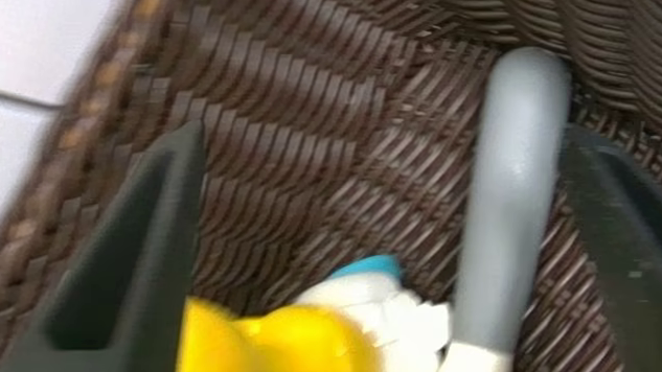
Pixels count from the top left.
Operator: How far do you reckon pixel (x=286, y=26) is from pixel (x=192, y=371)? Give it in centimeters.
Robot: ~10.1 centimeters
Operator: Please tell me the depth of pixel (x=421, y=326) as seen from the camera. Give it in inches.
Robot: ~7.4 inches
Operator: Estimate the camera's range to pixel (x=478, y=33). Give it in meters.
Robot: ~0.210 meters
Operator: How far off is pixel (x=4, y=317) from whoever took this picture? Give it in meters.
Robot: ~0.192 meters
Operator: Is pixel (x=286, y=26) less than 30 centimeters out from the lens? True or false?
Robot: true
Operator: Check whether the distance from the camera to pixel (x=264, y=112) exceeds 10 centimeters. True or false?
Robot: true
